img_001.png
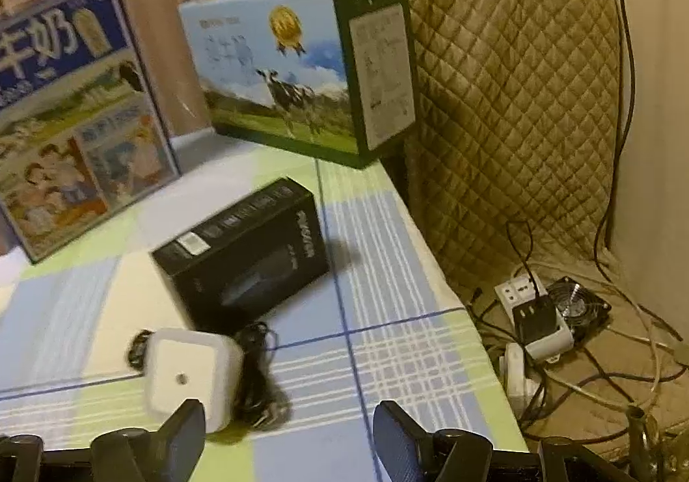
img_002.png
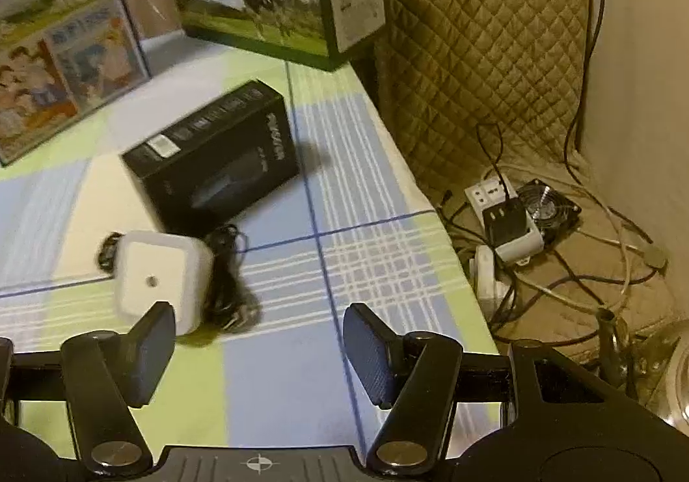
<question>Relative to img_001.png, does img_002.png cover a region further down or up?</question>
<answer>down</answer>
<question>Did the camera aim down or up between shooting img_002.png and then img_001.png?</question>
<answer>up</answer>
